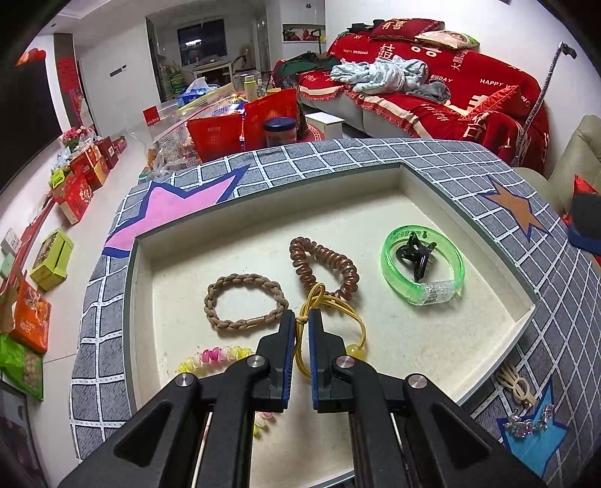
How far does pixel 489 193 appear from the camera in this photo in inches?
10.33

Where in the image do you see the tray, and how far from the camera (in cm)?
(413, 180), 22.5 cm

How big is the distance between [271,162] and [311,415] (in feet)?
0.990

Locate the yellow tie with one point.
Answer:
(331,300)

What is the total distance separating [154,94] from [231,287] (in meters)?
4.794

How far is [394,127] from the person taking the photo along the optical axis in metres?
1.065

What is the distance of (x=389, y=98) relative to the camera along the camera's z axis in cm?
105.2

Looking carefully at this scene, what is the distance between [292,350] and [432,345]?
0.107 m

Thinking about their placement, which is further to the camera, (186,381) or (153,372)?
(153,372)

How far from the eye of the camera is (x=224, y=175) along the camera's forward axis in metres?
0.290

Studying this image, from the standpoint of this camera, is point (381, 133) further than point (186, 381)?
Yes

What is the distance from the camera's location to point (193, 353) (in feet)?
0.454

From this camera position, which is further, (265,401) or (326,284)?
(326,284)

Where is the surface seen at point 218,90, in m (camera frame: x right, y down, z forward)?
(-0.324, -0.636, 0.671)

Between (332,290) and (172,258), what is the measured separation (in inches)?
5.71

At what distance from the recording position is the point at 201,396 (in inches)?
2.44

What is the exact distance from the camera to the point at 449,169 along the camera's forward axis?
30.0 centimetres

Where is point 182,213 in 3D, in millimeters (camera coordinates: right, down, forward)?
(-143, -52, 246)

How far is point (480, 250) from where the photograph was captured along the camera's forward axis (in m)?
0.168
